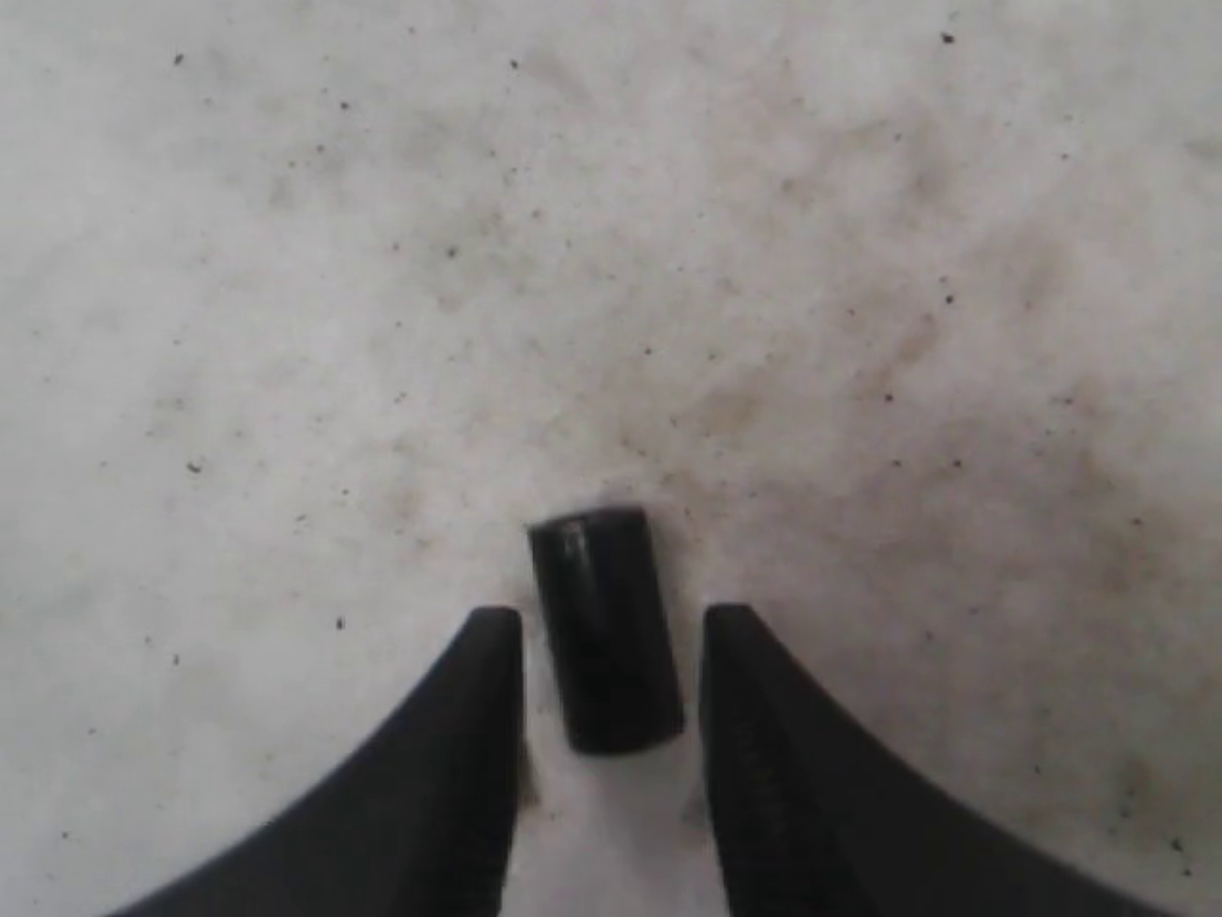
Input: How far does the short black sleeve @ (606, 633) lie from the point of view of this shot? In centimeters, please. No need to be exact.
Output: 13 centimetres
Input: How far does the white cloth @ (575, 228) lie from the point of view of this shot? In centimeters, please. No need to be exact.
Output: 14 centimetres
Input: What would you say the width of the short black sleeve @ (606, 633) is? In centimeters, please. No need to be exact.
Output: 2 centimetres
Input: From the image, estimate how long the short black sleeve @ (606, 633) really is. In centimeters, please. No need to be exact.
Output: 3 centimetres
